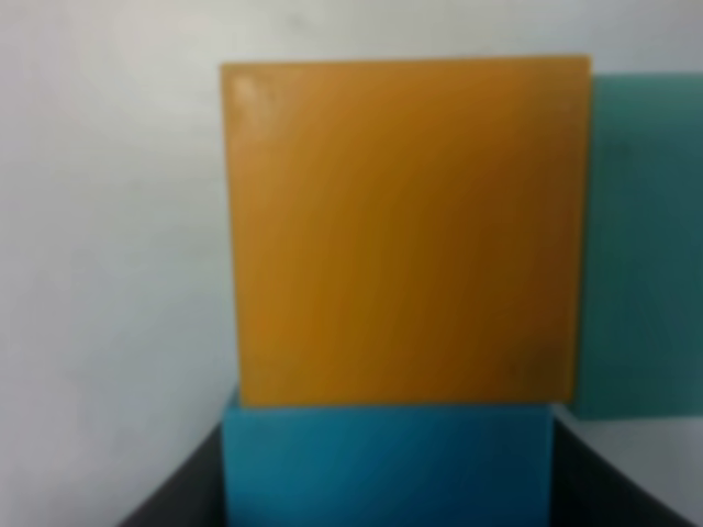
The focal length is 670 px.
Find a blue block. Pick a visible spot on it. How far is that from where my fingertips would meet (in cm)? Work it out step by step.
Where the fingertips would meet: at (367, 430), depth ≈ 12.0 cm
Blue block: at (383, 456), depth ≈ 9.3 cm
Forward = object depth − fingertip depth = 9.3 − 12.0 = -2.7 cm
Right of the fingertips ≈ 0.2 cm
Down from the fingertips ≈ -0.3 cm
Straight-line distance = √(forward² + right² + down²) = √((-2.7)² + 0.2² + (-0.3)²) = 2.7 cm
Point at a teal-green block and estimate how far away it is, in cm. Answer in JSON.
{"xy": [643, 242], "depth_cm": 8.8}
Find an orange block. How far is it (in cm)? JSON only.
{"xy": [406, 231], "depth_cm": 8.6}
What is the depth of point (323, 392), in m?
0.091
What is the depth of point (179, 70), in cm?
11.4
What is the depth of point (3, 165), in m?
0.114
